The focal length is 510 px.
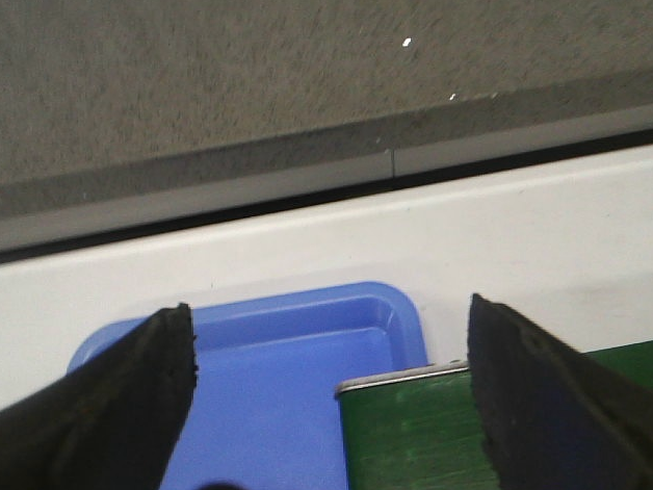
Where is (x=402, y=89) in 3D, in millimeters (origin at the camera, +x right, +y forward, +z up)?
(61, 399, 123)

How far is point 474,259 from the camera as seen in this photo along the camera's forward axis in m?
0.41

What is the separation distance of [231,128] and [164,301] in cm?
15.4

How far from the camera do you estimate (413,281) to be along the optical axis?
0.41 m

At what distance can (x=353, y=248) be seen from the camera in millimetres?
436

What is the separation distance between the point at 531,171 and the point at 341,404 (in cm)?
28.0

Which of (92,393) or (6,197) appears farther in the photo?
(6,197)

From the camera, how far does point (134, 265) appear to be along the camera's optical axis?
0.46m

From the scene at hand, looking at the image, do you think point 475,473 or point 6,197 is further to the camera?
point 6,197

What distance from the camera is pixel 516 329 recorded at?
0.307ft

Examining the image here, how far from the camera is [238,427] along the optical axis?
36.8cm

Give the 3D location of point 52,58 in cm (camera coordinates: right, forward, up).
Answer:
(-26.9, 49.7, 18.3)

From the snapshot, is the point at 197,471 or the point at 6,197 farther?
the point at 6,197

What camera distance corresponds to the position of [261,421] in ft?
1.21

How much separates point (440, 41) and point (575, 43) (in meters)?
0.10

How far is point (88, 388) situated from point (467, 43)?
419 mm

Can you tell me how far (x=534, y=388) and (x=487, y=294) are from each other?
0.32 meters

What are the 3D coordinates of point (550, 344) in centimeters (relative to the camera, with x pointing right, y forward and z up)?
(3.7, 8.7, -1.7)

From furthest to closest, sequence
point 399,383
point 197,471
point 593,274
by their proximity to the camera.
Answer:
point 593,274 > point 197,471 > point 399,383

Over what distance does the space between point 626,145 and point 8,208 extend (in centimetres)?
53.2

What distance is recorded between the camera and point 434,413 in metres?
0.29

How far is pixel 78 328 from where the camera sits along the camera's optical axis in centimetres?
43.2

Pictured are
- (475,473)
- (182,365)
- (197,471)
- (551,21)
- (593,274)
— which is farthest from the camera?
(551,21)
